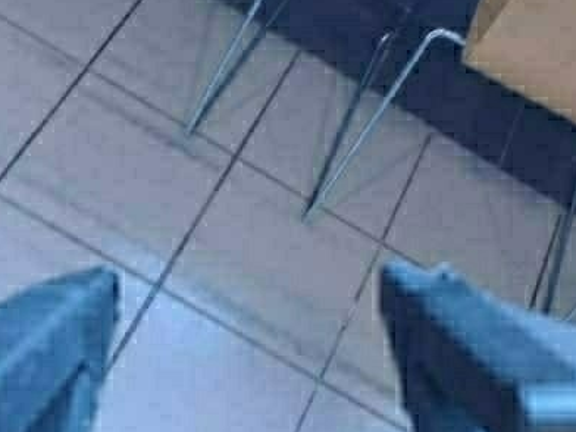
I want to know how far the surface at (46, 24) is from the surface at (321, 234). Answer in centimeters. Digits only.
54

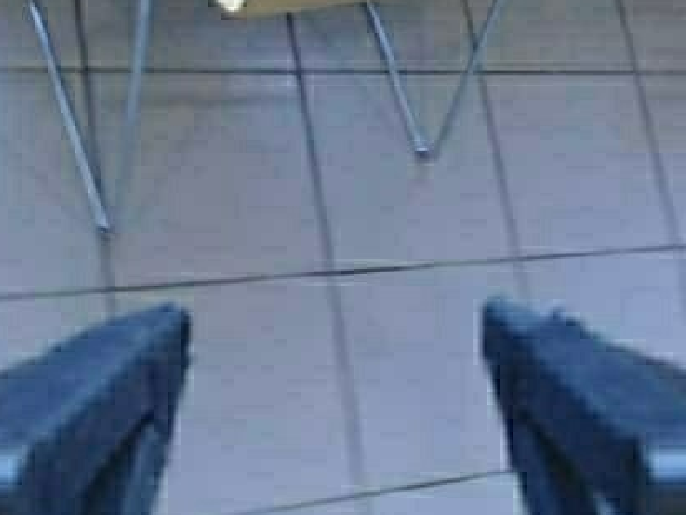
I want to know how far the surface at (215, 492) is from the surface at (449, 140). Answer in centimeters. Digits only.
58

